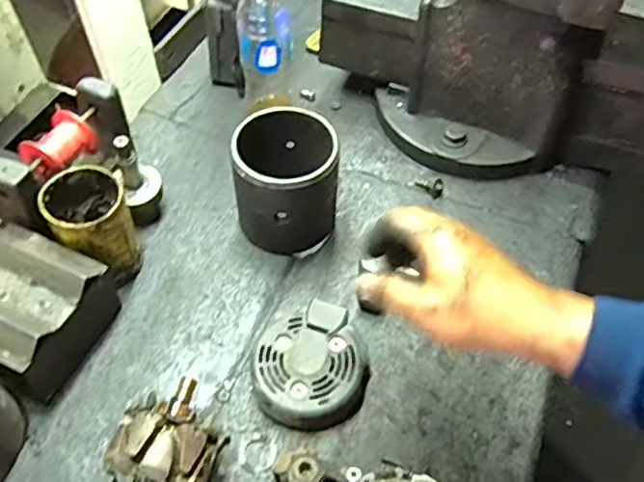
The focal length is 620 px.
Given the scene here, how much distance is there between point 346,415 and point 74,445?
248 mm

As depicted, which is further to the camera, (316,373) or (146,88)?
(146,88)

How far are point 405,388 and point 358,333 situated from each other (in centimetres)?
7.1

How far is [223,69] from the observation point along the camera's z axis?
0.832 m

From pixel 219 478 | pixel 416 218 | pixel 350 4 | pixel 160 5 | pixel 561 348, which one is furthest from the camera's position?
pixel 160 5

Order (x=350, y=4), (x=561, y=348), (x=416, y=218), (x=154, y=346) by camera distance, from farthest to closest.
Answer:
(x=350, y=4)
(x=154, y=346)
(x=416, y=218)
(x=561, y=348)

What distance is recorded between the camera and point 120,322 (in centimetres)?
63.4

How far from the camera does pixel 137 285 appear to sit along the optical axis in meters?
0.661

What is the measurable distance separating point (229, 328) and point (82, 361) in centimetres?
14.7

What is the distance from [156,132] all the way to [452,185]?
378 millimetres

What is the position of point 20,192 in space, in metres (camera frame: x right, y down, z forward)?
(-0.277, -0.045, 0.566)

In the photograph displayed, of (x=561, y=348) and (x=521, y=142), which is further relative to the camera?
(x=521, y=142)

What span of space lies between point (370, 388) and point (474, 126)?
346mm

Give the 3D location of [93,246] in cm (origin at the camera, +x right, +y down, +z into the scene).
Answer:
(-21.9, 0.5, 59.2)

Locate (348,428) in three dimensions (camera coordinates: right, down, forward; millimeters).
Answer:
(25, 176, 578)

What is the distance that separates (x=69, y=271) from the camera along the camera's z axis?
0.561 metres

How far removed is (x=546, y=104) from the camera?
0.683m

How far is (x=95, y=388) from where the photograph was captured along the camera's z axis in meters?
0.592

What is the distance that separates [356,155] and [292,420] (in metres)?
0.351

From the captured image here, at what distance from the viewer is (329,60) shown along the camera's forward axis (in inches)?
31.29

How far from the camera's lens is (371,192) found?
74.2 cm

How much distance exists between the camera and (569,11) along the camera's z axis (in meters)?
0.566
